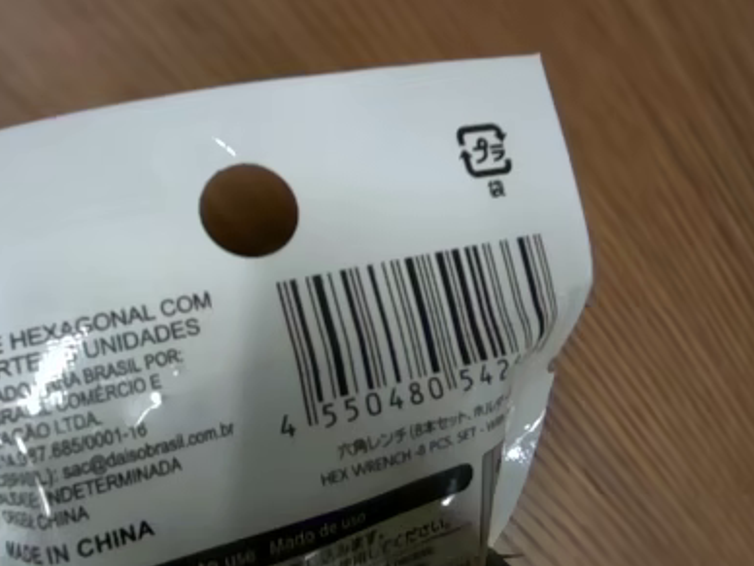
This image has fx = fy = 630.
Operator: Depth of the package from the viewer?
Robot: Maybe 0.060 meters.
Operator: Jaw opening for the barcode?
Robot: 0.013 meters or so.
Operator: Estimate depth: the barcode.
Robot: That's 0.066 meters.
